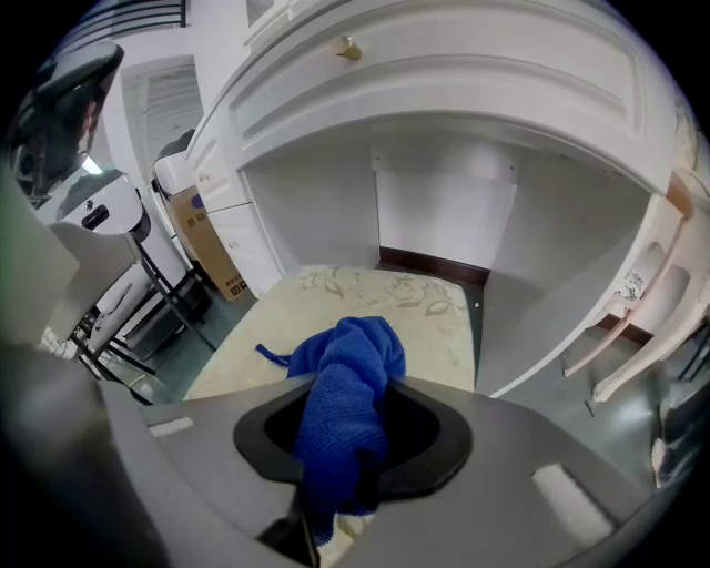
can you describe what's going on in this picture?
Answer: a gripper is at a blue cloth above a cream patterned seat, in front of a white desk with drawers, with chairs and a cardboard box nearby.
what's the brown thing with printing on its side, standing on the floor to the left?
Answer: a cardboard box
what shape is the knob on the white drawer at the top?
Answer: it's a small rounded knob.
Do you think the spot at pixel (277,374) or the seat seen at (388,294) is closer to the camera?
Answer: the spot at pixel (277,374)
